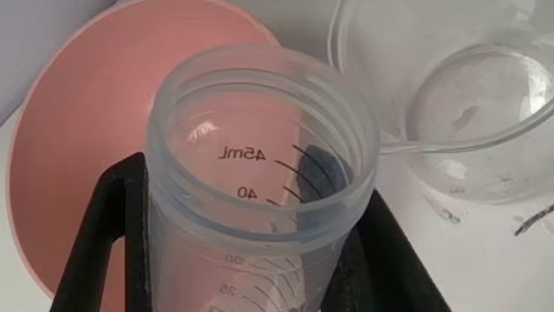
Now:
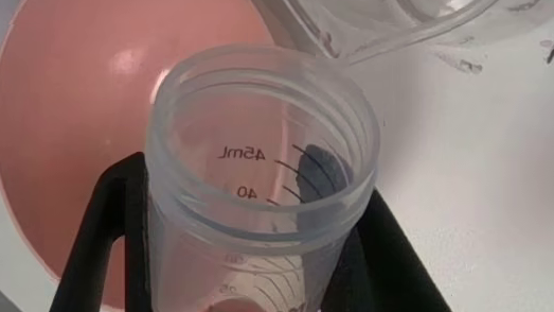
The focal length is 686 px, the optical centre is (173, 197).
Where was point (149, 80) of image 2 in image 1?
hidden
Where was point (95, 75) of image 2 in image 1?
[131, 107]
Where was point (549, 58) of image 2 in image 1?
[517, 232]
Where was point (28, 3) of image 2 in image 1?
[101, 22]
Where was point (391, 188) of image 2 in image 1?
hidden
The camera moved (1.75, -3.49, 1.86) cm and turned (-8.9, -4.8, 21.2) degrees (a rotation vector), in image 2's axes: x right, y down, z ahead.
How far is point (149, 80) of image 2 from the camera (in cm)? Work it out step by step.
In image 1: hidden, so can't triangulate
Depth by eye ≈ 33.0 cm
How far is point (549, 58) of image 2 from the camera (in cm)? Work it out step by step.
In image 1: (517, 232)
Lens distortion: small
Without the rotation = (517, 232) rotated by (8.9, 4.8, -21.2) degrees = (567, -20)
Shift in y = -20 − 58 = -78 px
Pixels from centre = -20 − 197 = -217 px
Depth = (focal length × move down − pixels from centre × move ahead) ÷ shift = (686 × (-3.49) − (-217) × 1.86) ÷ (-78) = (-2394.14 − (-403.62)) ÷ (-78) = -1990.52 ÷ (-78) = 25.5 cm
